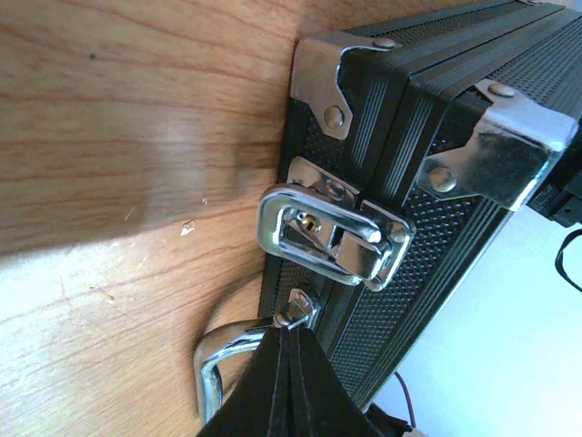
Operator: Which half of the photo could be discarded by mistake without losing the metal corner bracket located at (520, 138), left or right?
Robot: left
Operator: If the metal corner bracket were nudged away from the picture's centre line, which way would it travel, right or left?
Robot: right
